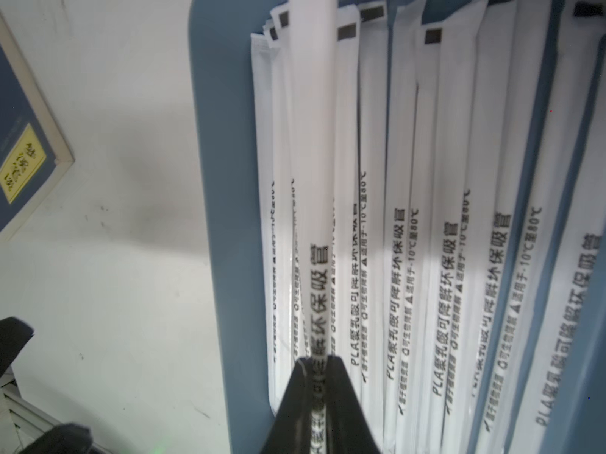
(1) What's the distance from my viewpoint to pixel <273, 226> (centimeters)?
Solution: Maybe 15.0 centimeters.
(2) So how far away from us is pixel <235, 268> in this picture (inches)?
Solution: 5.8 inches.
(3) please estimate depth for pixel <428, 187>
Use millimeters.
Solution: It's about 114 millimeters away.
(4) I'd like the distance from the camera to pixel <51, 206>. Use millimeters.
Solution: Looks like 240 millimeters.
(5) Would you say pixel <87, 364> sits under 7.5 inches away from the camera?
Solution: no
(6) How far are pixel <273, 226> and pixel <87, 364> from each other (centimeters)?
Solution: 29.6 centimeters
